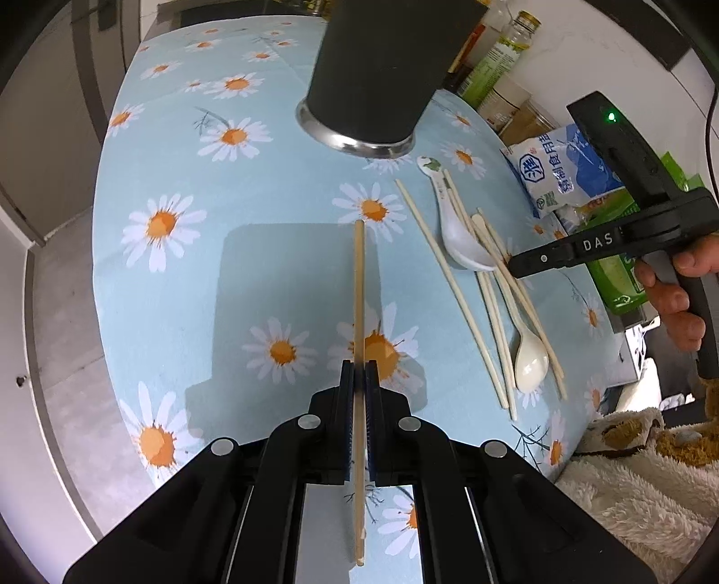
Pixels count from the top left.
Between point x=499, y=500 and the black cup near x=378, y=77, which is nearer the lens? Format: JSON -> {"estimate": "point x=499, y=500"}
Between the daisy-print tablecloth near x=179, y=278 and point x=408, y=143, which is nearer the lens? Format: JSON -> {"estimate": "daisy-print tablecloth near x=179, y=278"}
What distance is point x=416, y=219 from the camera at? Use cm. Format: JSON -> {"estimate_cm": 20.4}
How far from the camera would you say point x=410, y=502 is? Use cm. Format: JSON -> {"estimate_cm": 13.1}
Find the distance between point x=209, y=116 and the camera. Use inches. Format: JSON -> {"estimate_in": 7.3}
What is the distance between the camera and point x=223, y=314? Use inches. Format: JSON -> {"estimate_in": 5.5}
